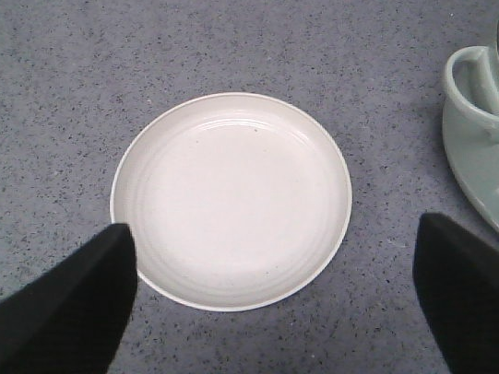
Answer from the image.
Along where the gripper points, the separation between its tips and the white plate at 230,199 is 9.6 inches.
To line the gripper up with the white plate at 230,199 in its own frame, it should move 1.2 inches left and 4.9 inches down.
